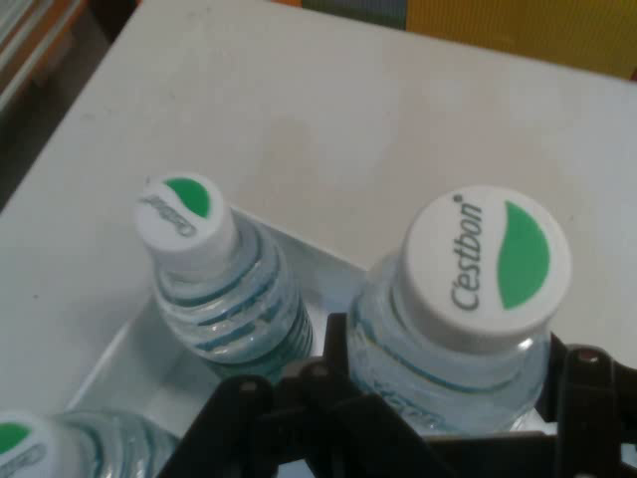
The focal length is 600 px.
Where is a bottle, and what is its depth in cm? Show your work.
Pixel: (226, 291)
Opposite edges: (164, 318), (271, 238)
Apparent span = √((271 − 164)² + (318 − 238)²) = 134 px
Physical span ≈ 5.5 cm
Depth = focal length × physical span ÷ apparent span = 600 × 5.5 ÷ 134 = 24.6 cm
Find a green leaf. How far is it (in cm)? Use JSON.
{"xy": [193, 194], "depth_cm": 21.1}
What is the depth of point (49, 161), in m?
0.457
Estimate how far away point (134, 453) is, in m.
0.227
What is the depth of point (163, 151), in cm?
45.4
